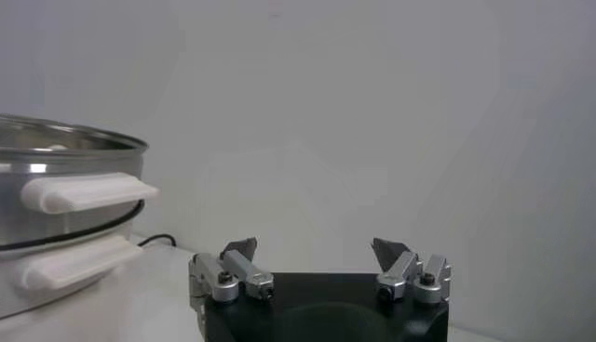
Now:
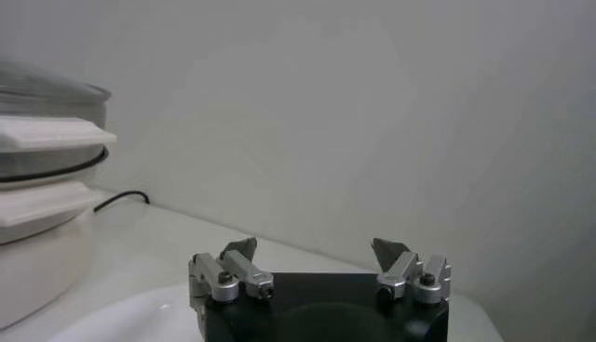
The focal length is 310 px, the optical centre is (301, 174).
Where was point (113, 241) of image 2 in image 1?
[143, 289]
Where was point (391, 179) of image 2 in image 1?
[425, 217]
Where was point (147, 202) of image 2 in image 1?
[174, 244]
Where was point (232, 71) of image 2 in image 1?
[259, 113]
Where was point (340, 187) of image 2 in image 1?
[372, 226]
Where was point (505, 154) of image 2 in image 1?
[546, 188]
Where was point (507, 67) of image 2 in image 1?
[540, 100]
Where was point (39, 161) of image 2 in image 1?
[84, 217]
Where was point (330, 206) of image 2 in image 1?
[362, 247]
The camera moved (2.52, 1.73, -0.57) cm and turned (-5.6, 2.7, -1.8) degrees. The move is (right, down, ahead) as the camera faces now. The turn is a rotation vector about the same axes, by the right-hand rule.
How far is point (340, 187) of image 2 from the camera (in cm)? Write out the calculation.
In image 1: (372, 226)
Lens distortion: small
With the camera's turn undone = (372, 226) rotated by (5.6, -2.7, 1.8) degrees = (355, 197)
Shift in x = 355 - 340 = 15 px
Pixels from centre = 355 - 301 = 54 px
Depth = (focal length · move right - pixels from centre · move ahead) / shift = (310 · 2.52 - 54 · (-0.57)) / 15 = (781.2 - (-30.78)) / 15 = 811.98 / 15 = 54.1 cm
